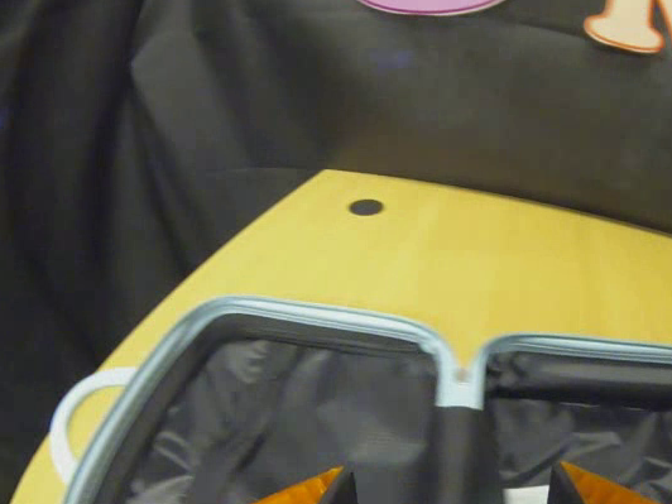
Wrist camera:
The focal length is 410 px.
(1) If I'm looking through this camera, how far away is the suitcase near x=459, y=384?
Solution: Estimated at 24.3 cm.
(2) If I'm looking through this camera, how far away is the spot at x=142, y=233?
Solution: Estimated at 80.2 cm.
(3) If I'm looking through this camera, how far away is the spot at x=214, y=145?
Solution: Estimated at 76.8 cm.
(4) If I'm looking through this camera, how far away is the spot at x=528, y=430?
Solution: Estimated at 24.4 cm.
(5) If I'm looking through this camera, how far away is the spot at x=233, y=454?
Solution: Estimated at 24.7 cm.
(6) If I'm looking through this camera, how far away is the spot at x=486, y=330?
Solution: Estimated at 35.8 cm.
